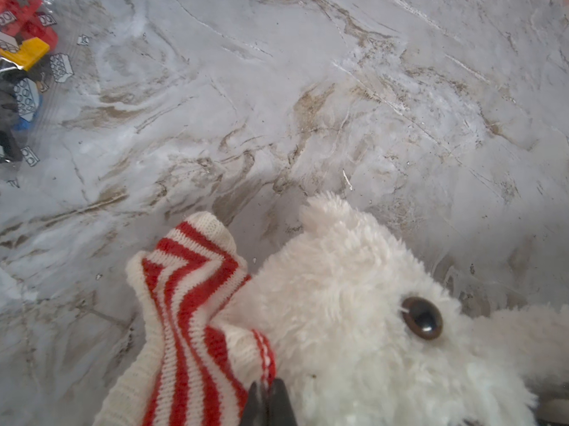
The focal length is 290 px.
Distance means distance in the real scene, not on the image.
spatial distance the spot at (467,295) to the spot at (189,321) - 10.1 inches
depth of the spot at (347,273) - 4.4 inches
the spot at (157,148) range from camera - 8.3 inches
